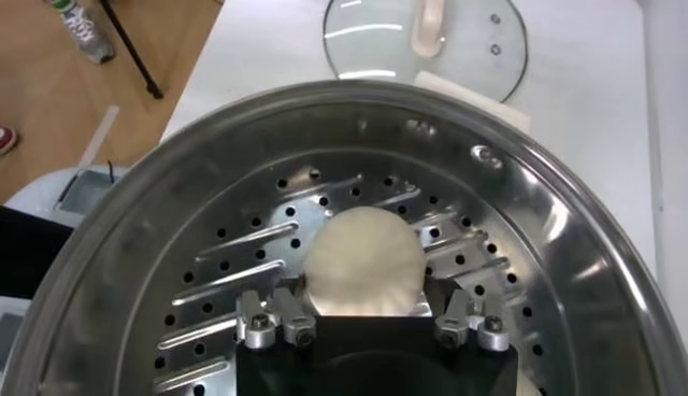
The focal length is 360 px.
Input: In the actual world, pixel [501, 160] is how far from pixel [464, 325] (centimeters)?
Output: 10.8cm
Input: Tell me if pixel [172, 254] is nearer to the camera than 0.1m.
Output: no
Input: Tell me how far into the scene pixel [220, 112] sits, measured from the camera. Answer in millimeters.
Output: 194mm
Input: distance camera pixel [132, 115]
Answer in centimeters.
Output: 132.8cm
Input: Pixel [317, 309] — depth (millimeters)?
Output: 231mm
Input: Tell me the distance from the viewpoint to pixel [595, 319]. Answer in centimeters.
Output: 19.1cm
